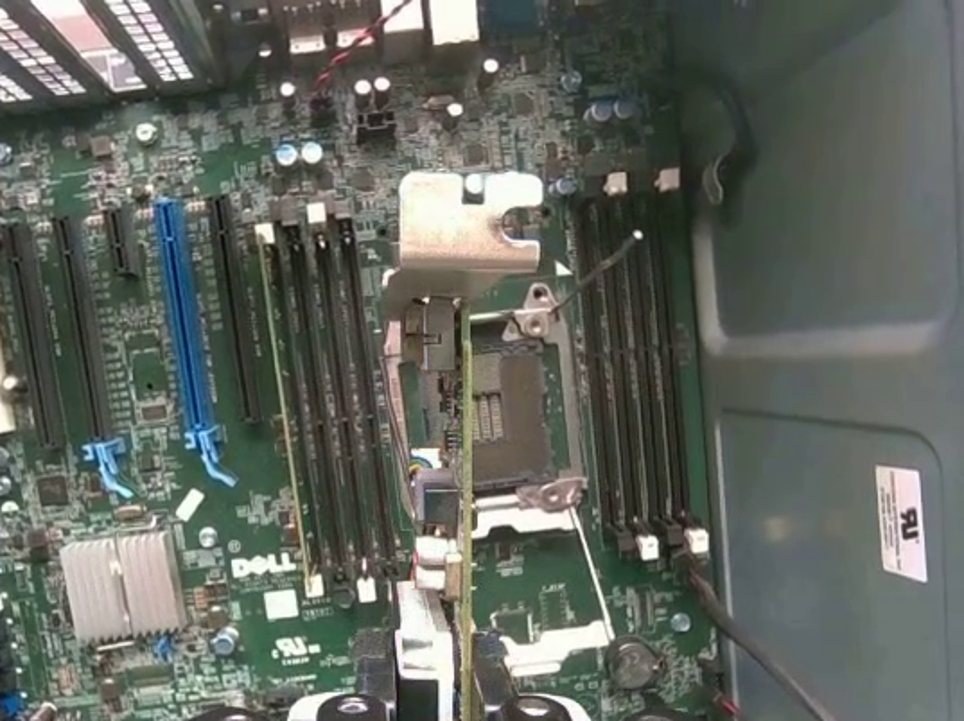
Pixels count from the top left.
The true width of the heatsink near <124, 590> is 4 cm.
